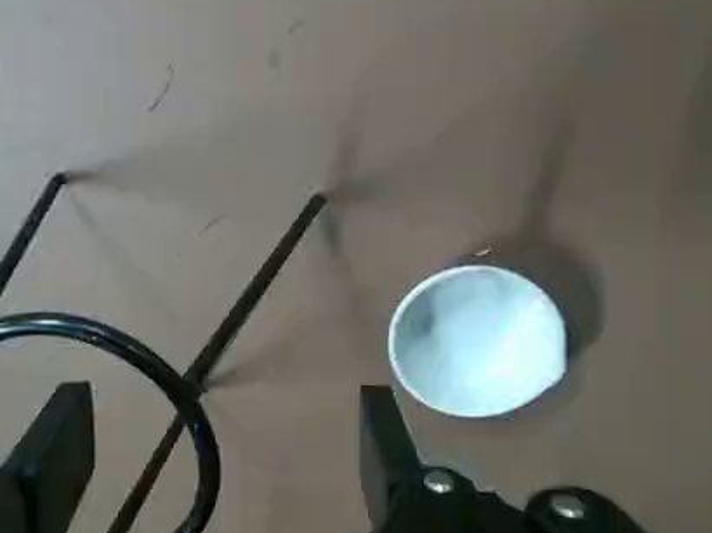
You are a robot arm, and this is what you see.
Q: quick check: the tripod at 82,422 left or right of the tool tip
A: left
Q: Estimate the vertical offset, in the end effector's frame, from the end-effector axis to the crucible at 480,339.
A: down: 2.6 cm
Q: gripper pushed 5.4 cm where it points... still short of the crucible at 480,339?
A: yes
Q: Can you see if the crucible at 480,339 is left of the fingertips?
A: no
